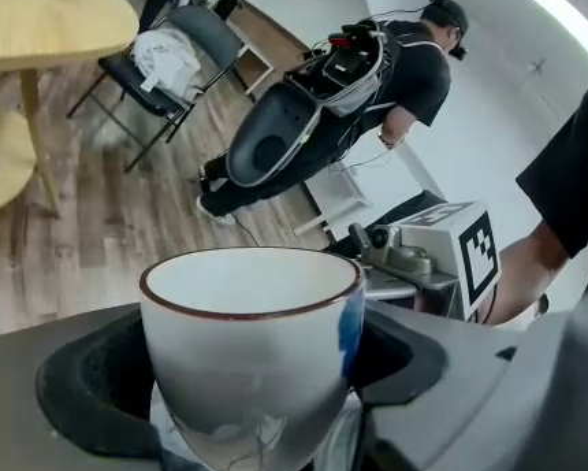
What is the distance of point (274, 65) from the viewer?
251.6cm

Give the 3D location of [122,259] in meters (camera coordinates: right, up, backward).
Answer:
(-0.615, -0.111, -0.601)

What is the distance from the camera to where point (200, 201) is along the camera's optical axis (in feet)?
3.465

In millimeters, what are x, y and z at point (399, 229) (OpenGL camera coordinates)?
(81, 3, -156)

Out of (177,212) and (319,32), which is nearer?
(177,212)

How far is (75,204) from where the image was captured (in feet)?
1.617

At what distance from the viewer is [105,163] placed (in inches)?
25.23

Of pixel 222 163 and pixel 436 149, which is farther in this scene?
pixel 436 149

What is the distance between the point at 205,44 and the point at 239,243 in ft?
3.616

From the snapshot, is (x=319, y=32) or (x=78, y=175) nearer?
(x=78, y=175)

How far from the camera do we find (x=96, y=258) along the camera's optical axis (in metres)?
0.518

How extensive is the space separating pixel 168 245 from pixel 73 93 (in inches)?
38.91

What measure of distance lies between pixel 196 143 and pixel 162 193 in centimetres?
60.4

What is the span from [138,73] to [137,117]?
0.511m

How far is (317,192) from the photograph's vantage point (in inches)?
87.74

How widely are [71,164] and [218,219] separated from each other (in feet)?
2.569

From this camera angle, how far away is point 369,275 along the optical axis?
138mm

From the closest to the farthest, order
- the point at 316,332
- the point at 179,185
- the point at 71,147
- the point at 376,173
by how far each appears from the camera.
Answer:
the point at 316,332 → the point at 71,147 → the point at 179,185 → the point at 376,173

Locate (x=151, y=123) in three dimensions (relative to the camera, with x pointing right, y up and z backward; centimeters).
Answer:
(-86.4, 67.4, -95.4)

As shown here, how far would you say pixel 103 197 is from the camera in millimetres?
597

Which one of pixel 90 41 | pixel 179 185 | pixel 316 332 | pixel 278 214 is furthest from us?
pixel 278 214

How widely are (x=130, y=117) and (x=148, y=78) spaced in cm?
53.8

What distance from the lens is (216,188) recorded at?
113.5 centimetres
